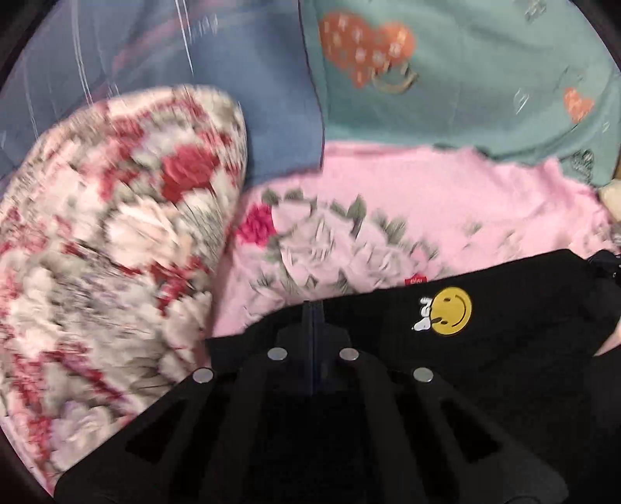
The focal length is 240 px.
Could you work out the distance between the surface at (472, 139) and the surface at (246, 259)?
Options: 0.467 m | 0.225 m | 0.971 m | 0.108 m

0.467 m

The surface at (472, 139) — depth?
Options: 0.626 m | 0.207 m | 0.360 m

0.360 m

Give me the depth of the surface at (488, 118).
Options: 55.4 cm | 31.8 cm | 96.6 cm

31.8 cm

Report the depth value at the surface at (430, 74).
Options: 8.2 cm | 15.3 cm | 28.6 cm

28.6 cm

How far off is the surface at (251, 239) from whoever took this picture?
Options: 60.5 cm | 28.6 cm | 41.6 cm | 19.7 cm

28.6 cm

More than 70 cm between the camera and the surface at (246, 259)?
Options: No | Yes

No

